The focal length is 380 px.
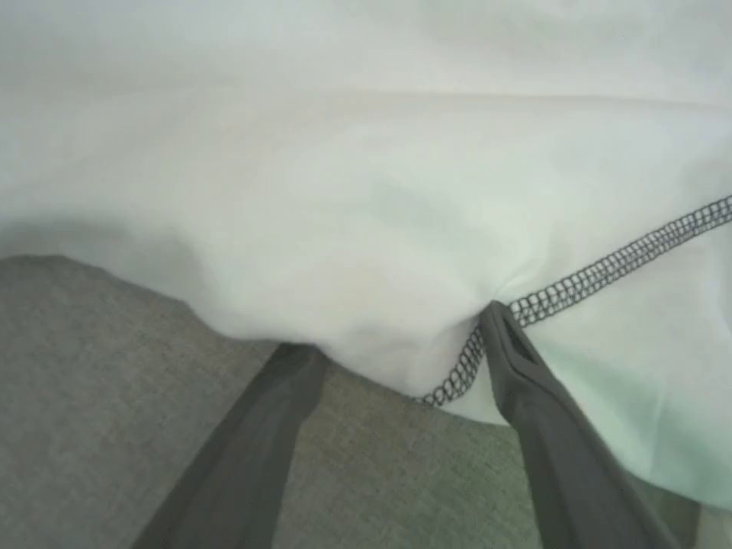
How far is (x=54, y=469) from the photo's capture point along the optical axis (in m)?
0.09

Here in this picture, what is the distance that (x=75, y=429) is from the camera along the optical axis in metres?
0.09

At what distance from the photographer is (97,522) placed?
0.285ft

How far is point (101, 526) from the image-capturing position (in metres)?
0.09

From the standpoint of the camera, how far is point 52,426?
90 millimetres

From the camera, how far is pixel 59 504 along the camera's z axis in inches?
3.43

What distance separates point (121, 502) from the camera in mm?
88

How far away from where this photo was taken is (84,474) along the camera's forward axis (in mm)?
88
